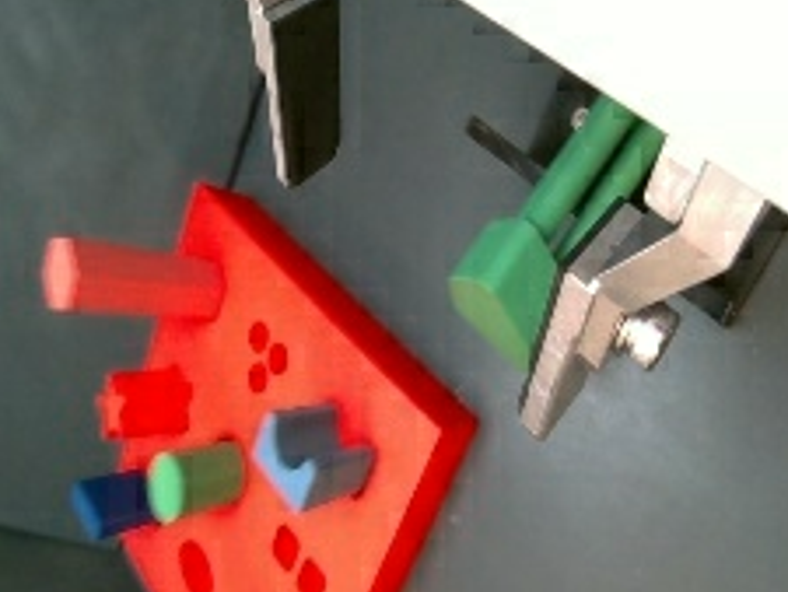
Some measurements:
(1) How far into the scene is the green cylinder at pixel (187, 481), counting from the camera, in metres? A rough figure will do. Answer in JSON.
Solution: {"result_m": 0.33}
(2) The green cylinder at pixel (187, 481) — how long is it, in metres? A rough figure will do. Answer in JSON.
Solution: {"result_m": 0.06}
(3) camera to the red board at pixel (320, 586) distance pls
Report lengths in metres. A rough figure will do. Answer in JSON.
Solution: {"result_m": 0.35}
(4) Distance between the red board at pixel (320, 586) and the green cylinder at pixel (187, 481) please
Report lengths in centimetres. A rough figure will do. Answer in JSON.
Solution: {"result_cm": 10}
